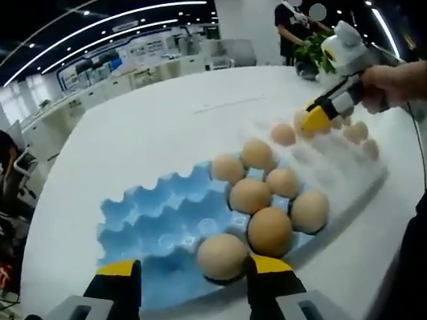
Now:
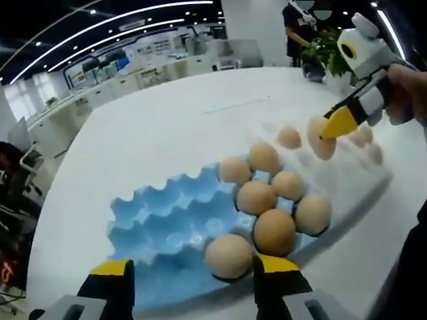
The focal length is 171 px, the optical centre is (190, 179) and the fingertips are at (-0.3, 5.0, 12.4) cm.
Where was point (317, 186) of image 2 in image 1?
[313, 184]
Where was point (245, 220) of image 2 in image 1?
[239, 220]
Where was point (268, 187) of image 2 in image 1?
[262, 185]
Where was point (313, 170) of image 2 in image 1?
[308, 167]
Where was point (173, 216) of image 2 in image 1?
[164, 217]
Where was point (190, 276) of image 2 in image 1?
[182, 278]
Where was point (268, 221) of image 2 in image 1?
[263, 220]
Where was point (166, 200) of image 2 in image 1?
[157, 200]
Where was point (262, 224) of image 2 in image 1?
[257, 223]
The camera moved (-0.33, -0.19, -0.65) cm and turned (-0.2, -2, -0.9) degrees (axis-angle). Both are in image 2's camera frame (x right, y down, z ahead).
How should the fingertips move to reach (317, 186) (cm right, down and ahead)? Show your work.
Same point in image 1: (313, 184)
Lens distortion: too large to triangulate
Depth ≈ 16.5 cm
Right of the camera ≈ 15.3 cm
Down from the camera ≈ 0.8 cm
Offset = (right, down, depth) − fingertips = (15.3, 0.8, 16.5) − (-0.3, 5.0, 12.4) = (15.6, -4.2, 4.1) cm
Is that point where the fingertips would close? no
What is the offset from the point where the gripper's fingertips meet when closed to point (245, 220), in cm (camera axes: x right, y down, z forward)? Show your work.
Same point in image 1: (239, 220)
Lens distortion: small
Corrected for the turn = (239, 220) rotated by (0.2, 2, 0.9) degrees = (245, 221)
Parallax in y = 221 − 220 = 1 px, too small to triangulate
Depth ≈ 15.0 cm
Right of the camera ≈ 5.1 cm
Down from the camera ≈ 3.8 cm
Offset = (right, down, depth) − fingertips = (5.1, 3.8, 15.0) − (-0.3, 5.0, 12.4) = (5.4, -1.2, 2.6) cm
Is that point where the fingertips would close? no
